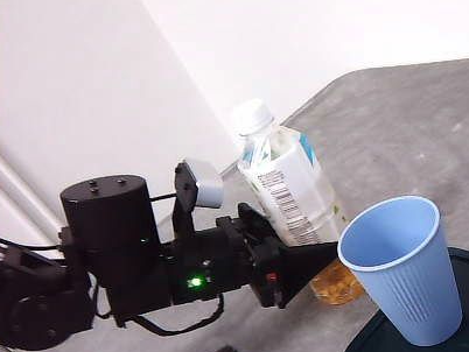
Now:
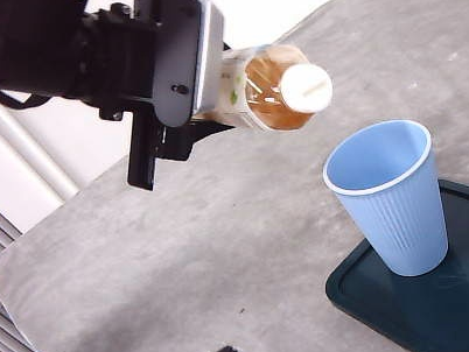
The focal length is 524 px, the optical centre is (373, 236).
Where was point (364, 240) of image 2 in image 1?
[379, 311]
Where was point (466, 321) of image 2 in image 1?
out of view
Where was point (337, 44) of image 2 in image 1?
[347, 119]
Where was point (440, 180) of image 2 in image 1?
[450, 248]
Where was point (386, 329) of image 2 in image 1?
out of view
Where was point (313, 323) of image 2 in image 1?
out of view
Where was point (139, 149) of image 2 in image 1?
moved
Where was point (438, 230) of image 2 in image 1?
[451, 300]
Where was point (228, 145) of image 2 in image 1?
hidden
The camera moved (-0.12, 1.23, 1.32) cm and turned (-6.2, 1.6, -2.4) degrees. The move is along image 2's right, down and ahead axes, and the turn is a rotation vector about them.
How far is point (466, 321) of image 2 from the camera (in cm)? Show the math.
Same point in image 1: out of view, so can't triangulate
Depth by eye: about 37.0 cm
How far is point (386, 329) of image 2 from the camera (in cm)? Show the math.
Same point in image 1: out of view, so can't triangulate
Depth by eye: about 38.6 cm
